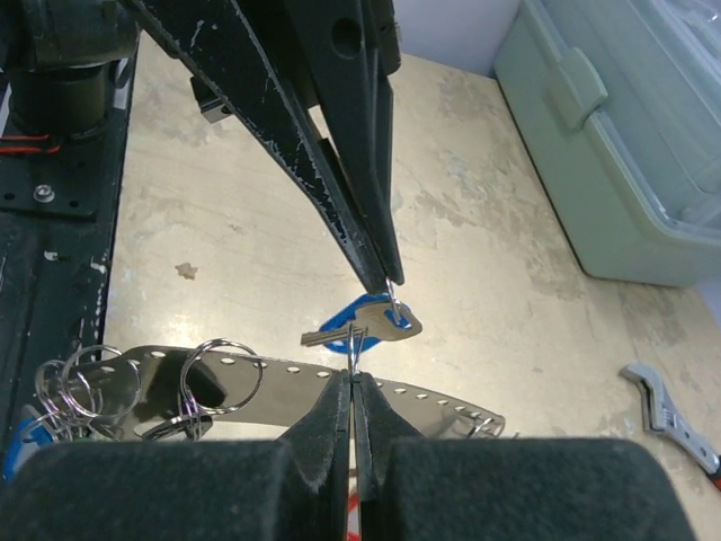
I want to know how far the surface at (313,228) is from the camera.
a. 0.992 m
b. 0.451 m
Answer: b
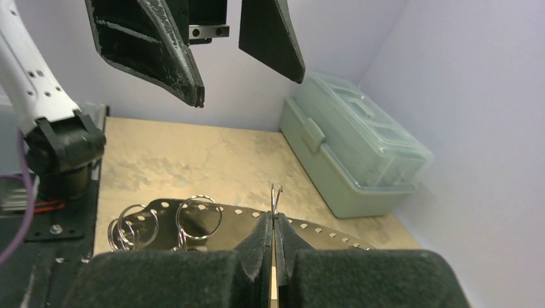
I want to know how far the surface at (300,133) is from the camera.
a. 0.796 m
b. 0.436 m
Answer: a
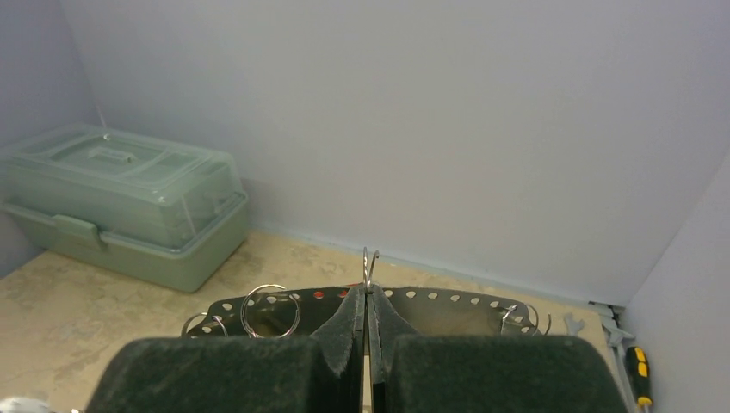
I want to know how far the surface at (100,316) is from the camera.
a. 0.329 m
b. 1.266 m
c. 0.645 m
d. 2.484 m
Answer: c
